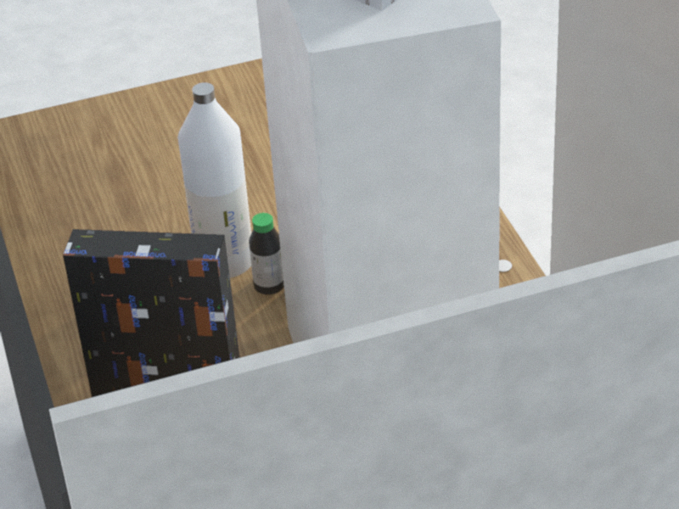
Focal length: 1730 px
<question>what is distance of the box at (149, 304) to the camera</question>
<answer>7.2 feet.</answer>
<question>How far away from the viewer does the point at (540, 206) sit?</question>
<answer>12.5 feet.</answer>
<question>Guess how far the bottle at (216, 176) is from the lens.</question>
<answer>8.0 feet.</answer>
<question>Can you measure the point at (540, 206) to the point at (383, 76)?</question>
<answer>6.7 feet.</answer>
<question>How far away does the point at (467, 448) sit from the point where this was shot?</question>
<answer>5.8 feet.</answer>
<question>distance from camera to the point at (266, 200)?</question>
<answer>8.9 feet.</answer>
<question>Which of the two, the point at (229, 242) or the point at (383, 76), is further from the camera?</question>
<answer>The point at (229, 242).</answer>
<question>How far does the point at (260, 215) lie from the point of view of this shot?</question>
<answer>8.1 feet.</answer>
